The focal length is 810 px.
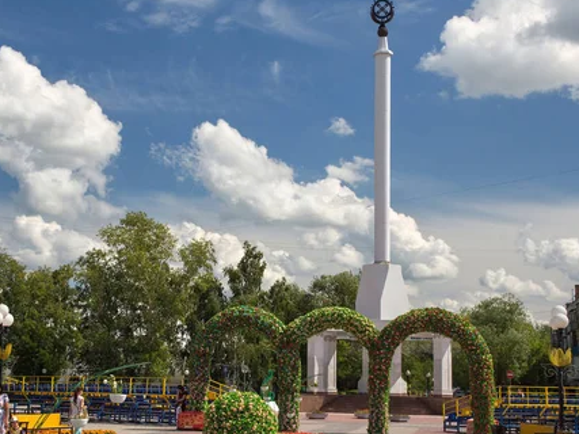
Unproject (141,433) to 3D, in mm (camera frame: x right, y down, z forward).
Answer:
(-5196, 7603, 28368)

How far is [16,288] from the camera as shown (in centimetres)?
6141

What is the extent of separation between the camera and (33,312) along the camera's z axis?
59509 millimetres

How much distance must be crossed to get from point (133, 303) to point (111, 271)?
2806mm

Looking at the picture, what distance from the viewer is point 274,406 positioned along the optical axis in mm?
20632

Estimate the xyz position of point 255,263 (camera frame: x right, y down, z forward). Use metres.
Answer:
(-2.86, 3.95, 68.28)

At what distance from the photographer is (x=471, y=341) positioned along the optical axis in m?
27.2

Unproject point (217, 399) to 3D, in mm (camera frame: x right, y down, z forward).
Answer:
(-1648, 4178, 18540)

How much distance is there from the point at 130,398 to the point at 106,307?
23.2 m

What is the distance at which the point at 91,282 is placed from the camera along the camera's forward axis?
5790cm

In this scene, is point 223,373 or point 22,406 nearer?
point 22,406

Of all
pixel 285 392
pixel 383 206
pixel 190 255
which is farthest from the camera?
pixel 190 255

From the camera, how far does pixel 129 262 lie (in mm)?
56492

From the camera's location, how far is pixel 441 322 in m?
27.5

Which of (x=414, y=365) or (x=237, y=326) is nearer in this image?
(x=237, y=326)

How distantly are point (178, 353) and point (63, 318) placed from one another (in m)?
9.23

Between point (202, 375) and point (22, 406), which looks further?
point (22, 406)

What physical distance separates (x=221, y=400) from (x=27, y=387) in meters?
31.4

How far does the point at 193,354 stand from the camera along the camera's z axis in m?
29.1

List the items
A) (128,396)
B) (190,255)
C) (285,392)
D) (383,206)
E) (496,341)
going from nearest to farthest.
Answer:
(285,392) < (128,396) < (383,206) < (190,255) < (496,341)

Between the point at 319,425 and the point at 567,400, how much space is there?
1248 cm

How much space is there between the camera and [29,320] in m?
59.2

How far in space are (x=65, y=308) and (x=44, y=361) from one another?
4.75m
